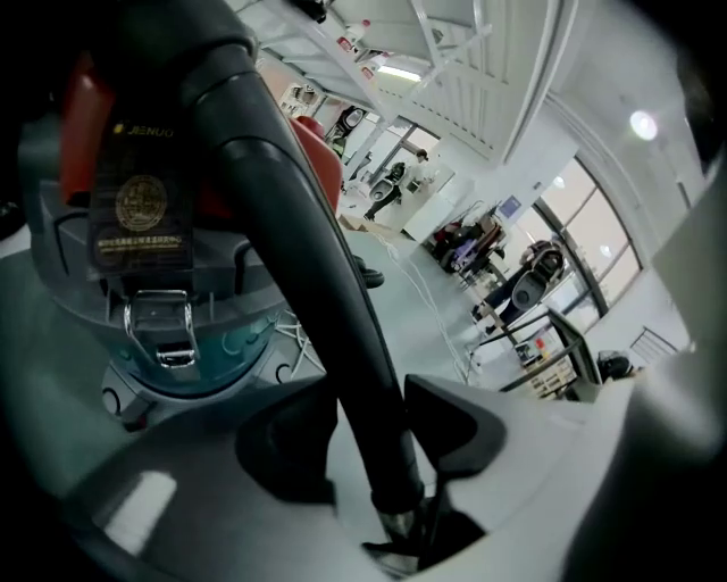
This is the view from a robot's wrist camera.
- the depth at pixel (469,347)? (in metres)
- 1.259 m
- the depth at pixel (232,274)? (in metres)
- 0.082 m
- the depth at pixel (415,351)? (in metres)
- 0.757 m
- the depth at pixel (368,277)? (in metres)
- 0.397 m
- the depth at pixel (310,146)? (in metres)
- 0.104 m
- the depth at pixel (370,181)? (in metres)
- 4.050 m
